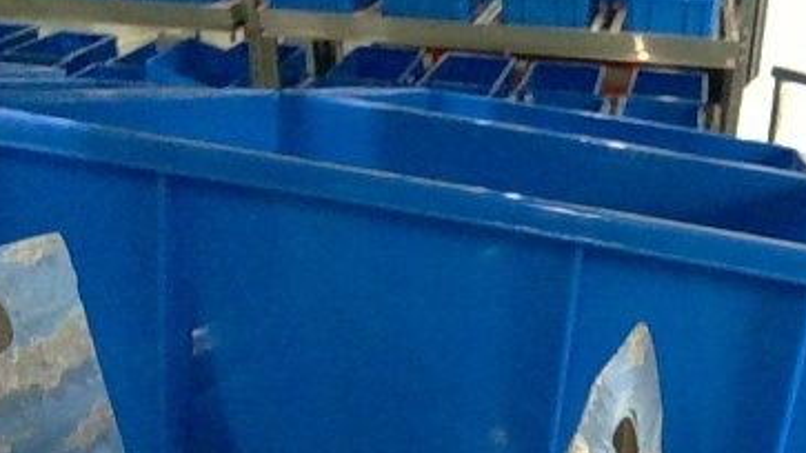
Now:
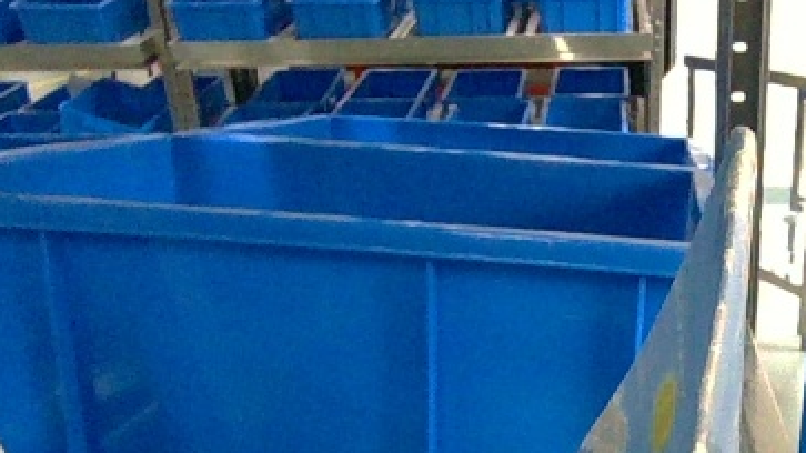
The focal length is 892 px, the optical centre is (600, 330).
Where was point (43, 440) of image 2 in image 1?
[131, 398]
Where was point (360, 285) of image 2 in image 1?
[495, 266]
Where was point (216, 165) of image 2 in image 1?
[318, 125]
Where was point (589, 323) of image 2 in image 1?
[745, 334]
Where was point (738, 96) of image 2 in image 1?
out of view
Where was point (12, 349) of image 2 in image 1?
[111, 297]
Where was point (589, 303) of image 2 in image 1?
[748, 311]
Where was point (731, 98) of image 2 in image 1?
out of view
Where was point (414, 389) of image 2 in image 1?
[539, 387]
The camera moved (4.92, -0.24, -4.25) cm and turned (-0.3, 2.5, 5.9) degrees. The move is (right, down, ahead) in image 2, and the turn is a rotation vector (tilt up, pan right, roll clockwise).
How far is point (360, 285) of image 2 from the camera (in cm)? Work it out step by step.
In image 1: (495, 266)
Lens distortion: small
Corrected for the turn = (495, 266) rotated by (0.3, -2.5, -5.9) degrees = (449, 274)
Shift in x = 449 - 360 = 89 px
Pixels from centre = 449 - 600 = -151 px
Depth = (focal length × move right - pixels from centre × move ahead) / shift = (892 × 4.92 - (-151) × (-4.25)) / 89 = (4388.64 - 641.75) / 89 = 3746.89 / 89 = 42.1 cm
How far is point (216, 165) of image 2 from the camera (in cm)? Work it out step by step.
In image 1: (318, 125)
Lens distortion: small
Corrected for the turn = (318, 125) rotated by (0.3, -2.5, -5.9) degrees = (254, 149)
Shift in x = 254 - 216 = 38 px
Pixels from centre = 254 - 600 = -346 px
Depth = (focal length × move right - pixels from centre × move ahead) / shift = (892 × 4.92 - (-346) × (-4.25)) / 38 = (4388.64 - 1470.5) / 38 = 2918.14 / 38 = 76.8 cm
